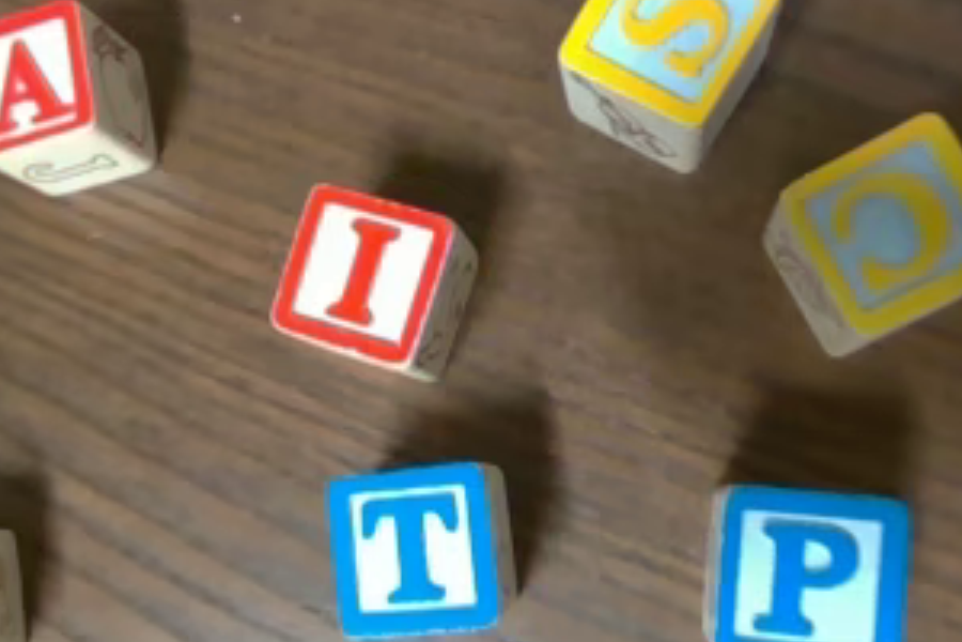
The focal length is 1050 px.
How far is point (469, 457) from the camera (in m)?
0.221
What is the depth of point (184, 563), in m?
0.236
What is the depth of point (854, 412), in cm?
20.3
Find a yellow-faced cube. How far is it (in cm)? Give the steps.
Location: (662, 56)
Edge pixels: (590, 1), (744, 86)
Span in pixels = √((744 - 590)² + (86 - 1)²) = 176 px
Physical span ≈ 3.2 cm
Depth = focal length × physical span / span in pixels = 1050 × 3.2 / 176 = 19.1 cm
